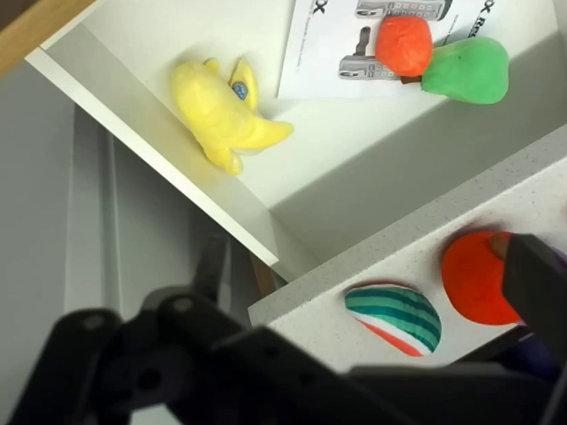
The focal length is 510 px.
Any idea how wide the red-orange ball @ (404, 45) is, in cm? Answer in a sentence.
For the red-orange ball @ (404, 45), the width is 5.3 cm.
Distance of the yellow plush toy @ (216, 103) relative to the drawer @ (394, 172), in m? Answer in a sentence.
In the real scene, the drawer @ (394, 172) and the yellow plush toy @ (216, 103) are separated by 0.253 m, point to point.
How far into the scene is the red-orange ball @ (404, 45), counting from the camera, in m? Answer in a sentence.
From the lens, the red-orange ball @ (404, 45) is about 0.474 m away.
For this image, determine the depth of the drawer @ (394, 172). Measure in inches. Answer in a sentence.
Relative to the camera, the drawer @ (394, 172) sits at a depth of 23.8 in.
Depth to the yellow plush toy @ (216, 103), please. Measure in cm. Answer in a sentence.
The yellow plush toy @ (216, 103) lies at roughly 45.7 cm from the camera.
